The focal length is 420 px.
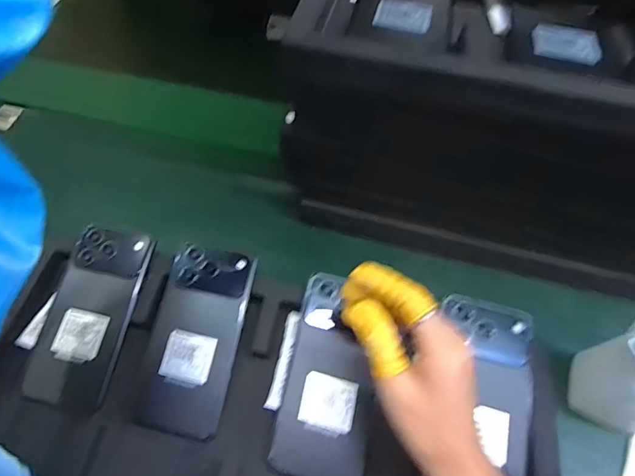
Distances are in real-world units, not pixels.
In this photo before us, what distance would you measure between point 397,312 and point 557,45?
0.227 metres

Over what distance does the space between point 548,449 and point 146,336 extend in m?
0.334

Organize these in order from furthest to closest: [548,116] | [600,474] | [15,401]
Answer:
[600,474] > [15,401] > [548,116]

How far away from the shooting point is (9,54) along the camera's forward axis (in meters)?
0.125

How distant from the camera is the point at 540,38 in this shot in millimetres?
323

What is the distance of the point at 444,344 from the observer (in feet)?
0.871

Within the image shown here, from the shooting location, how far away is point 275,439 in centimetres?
35.0

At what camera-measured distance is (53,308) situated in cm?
36.3

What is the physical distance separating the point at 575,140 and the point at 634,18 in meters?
0.126

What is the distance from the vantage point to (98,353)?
1.173 ft

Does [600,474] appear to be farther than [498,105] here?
Yes

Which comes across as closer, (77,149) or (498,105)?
(498,105)

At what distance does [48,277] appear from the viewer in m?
0.388

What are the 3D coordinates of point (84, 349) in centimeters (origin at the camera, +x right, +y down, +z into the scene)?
(-20.6, 9.7, 35.7)

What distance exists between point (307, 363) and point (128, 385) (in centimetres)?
15.3

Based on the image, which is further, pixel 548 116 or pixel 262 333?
pixel 262 333

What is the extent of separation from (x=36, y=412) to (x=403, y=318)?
0.309 metres

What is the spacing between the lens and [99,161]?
63.3 centimetres

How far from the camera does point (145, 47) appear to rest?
28.91 inches

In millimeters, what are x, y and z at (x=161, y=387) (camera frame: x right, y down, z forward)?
(-134, 125, 354)

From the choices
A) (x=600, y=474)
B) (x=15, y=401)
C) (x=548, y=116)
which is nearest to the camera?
(x=548, y=116)

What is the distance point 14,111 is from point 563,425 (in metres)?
0.702

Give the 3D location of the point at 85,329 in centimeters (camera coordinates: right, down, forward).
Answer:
(-20.9, 8.1, 36.1)
